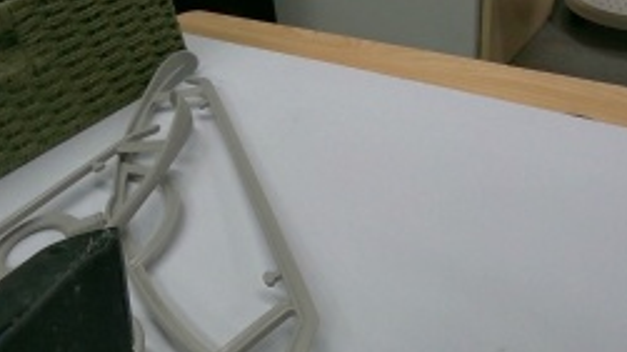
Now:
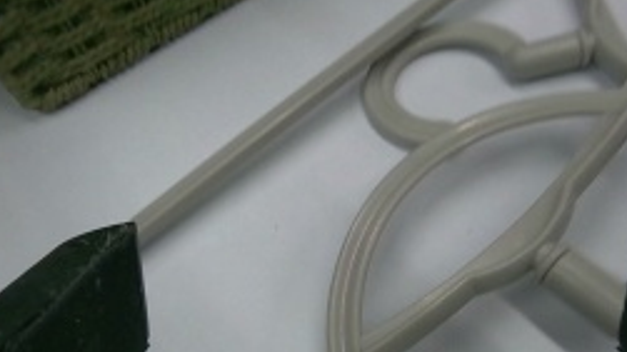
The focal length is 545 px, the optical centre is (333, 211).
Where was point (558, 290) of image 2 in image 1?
hidden
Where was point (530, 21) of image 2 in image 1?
[92, 209]
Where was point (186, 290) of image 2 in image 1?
out of view
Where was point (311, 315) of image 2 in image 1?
out of view
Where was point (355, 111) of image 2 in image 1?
out of view
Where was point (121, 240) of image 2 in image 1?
on the gripper
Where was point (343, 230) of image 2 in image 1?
out of view
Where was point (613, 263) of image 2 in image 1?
hidden
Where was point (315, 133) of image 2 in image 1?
out of view
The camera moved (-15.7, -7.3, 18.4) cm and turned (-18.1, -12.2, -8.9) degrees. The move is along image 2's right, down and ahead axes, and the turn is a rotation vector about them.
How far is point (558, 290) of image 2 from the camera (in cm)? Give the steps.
In image 1: hidden, so can't triangulate
Depth: about 13.8 cm
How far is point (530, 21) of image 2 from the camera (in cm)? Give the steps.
In image 1: (92, 209)
Lens distortion: small
Without the rotation = (92, 209) rotated by (18.1, 12.2, 8.9) degrees = (227, 8)
Parallax in x = 227 - 530 = -303 px
Pixels from centre = 227 - 333 = -106 px
Depth = (focal length * move right - pixels from centre * move ahead) / parallax = (545 * (-15.7) - (-106) * 18.4) / (-303) = (-8556.5 - (-1950.4)) / (-303) = -6606.1 / (-303) = 21.8 cm
